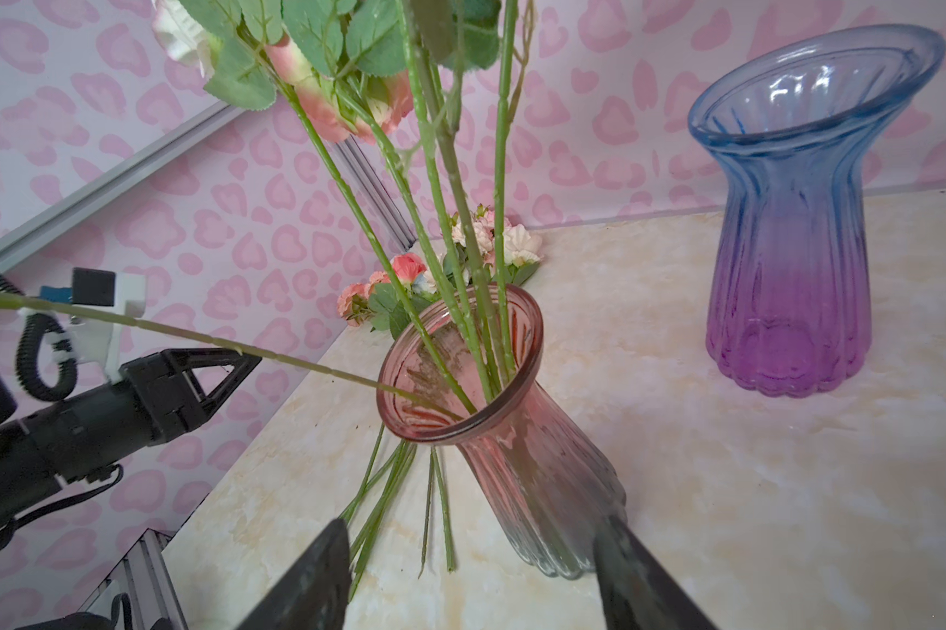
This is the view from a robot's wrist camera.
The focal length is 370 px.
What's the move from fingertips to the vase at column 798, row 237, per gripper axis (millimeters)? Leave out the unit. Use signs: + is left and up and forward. (-199, 35, 154)
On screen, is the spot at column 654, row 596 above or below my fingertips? below
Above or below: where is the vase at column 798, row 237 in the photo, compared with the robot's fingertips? above
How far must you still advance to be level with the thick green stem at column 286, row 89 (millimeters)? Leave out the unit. 178
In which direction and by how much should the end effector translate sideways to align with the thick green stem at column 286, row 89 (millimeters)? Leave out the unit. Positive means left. 100
